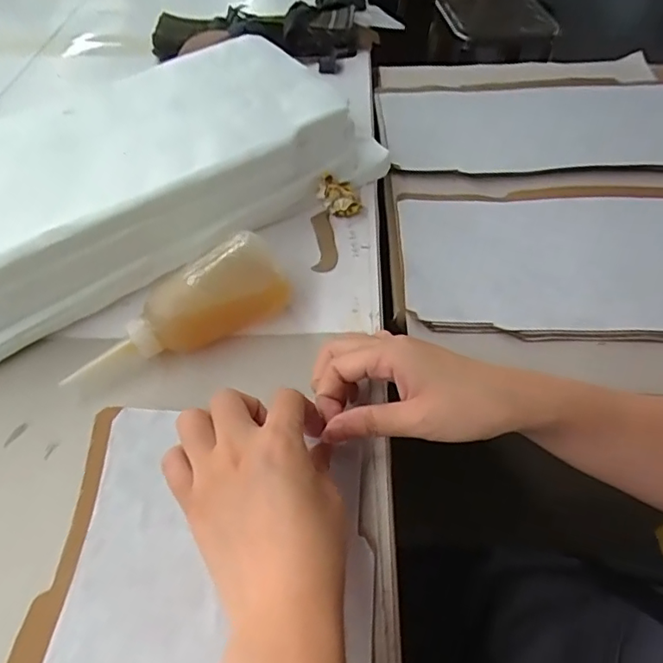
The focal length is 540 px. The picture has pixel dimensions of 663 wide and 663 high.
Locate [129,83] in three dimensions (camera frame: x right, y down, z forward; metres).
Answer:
(-0.177, -0.218, 0.485)

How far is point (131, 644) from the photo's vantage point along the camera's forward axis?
0.293 metres

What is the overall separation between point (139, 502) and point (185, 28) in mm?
638

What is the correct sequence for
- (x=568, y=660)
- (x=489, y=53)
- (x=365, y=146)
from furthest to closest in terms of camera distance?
(x=489, y=53), (x=365, y=146), (x=568, y=660)

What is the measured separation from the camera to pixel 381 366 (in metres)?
0.331

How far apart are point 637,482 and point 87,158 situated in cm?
46.8

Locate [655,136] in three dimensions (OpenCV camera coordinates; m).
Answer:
(0.439, -0.263, 0.734)

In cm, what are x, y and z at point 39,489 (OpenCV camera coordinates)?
(-19.1, 10.4, 35.7)

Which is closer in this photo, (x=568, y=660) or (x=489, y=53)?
(x=568, y=660)

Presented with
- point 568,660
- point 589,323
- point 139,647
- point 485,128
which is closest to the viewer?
point 139,647

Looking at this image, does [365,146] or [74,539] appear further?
[365,146]

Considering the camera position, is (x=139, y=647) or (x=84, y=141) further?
(x=84, y=141)

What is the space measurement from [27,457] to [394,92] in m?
0.570

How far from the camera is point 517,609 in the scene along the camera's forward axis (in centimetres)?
43.5

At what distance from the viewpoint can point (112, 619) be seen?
30.2 centimetres

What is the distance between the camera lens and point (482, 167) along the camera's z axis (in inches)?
31.43

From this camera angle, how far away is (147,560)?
0.320 meters

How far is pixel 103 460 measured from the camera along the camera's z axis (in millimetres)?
352

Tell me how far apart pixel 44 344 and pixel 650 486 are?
0.447 m

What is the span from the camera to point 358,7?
0.741 metres

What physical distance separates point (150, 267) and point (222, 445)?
0.708ft

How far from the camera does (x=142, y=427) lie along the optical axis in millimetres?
356

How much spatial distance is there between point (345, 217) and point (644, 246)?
10.95 inches
